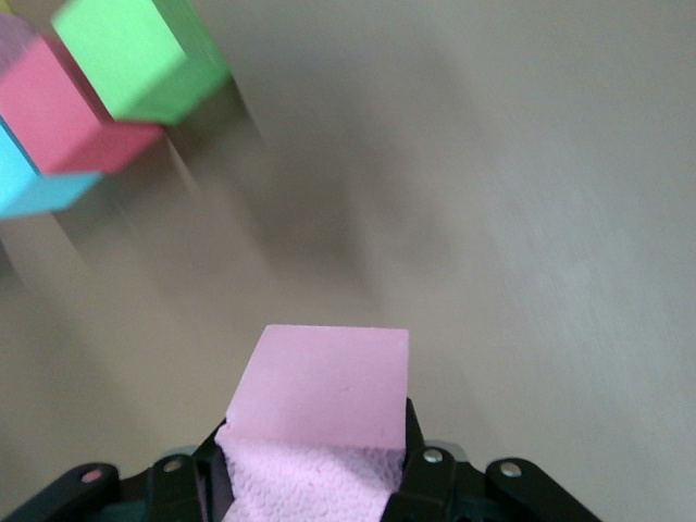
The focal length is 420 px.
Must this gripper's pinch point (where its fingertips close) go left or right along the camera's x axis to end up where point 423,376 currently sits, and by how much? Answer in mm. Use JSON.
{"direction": "right", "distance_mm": 64}

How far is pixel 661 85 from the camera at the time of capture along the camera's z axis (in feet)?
0.746

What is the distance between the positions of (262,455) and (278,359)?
0.039 meters

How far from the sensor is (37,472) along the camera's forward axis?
17.45 inches

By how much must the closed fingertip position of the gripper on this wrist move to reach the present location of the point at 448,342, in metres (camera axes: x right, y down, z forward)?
(0.079, -0.004, 0.131)

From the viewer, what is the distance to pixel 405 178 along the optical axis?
0.272 meters

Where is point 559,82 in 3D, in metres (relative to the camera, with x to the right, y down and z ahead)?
(0.119, -0.103, 0.238)

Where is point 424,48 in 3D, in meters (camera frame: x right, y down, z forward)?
(0.044, -0.128, 0.250)

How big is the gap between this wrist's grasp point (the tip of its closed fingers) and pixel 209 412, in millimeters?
239

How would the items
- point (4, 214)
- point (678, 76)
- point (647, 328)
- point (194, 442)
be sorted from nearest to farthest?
point (678, 76), point (647, 328), point (4, 214), point (194, 442)

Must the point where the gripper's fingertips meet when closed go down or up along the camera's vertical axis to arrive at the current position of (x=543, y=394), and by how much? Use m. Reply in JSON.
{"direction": "down", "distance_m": 0.031}

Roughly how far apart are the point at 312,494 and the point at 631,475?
0.908 feet

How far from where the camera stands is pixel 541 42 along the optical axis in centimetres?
23.5

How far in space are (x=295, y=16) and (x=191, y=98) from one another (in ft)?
0.285

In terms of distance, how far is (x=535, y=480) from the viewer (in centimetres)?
10.2

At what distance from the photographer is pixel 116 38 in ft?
0.742

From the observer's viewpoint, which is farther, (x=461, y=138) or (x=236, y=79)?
(x=236, y=79)

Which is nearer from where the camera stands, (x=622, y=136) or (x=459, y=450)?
(x=622, y=136)

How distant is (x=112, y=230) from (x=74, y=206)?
39 millimetres

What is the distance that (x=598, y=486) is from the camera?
0.971 feet

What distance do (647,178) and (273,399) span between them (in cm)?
24.1

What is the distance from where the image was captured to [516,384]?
29.1 cm

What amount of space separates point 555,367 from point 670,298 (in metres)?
0.080

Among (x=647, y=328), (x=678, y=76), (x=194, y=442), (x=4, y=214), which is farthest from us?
(x=194, y=442)

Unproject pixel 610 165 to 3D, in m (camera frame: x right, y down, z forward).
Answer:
(0.151, -0.056, 0.243)

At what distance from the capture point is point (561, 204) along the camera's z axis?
25.4cm
